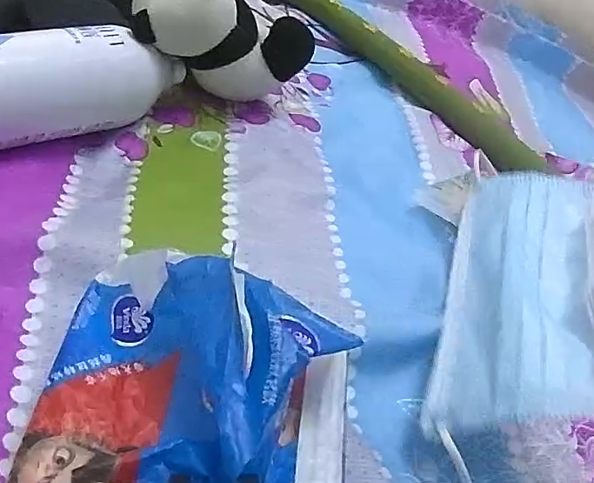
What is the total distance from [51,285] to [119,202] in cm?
7.6

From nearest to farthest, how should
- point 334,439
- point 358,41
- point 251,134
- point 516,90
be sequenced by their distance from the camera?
point 334,439 < point 251,134 < point 358,41 < point 516,90

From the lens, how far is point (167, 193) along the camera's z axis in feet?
1.054

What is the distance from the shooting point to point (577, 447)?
0.934 ft

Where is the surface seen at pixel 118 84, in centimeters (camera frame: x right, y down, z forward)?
(-9.1, -8.4, 32.6)

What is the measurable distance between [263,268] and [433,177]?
0.167 metres

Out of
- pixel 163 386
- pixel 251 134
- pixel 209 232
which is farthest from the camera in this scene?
pixel 251 134

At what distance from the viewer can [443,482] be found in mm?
246

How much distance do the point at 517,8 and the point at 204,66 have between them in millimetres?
467

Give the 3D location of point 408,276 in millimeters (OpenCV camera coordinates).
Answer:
(56, 17, 327)

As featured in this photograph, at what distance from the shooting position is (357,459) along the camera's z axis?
0.770 feet

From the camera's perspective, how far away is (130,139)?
0.350m

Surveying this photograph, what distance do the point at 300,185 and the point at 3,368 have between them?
19.8 centimetres

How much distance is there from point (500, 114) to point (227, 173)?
304mm

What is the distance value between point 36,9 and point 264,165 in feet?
0.544

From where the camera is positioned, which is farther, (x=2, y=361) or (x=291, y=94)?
(x=291, y=94)

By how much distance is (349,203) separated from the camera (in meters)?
0.360

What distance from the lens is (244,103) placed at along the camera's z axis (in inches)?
15.89

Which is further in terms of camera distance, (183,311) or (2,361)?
(2,361)

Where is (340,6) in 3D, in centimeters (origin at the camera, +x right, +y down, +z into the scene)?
(4.0, -19.8, 52.3)

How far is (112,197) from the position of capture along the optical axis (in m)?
0.309

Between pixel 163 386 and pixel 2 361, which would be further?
pixel 2 361

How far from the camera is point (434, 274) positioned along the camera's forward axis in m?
0.336
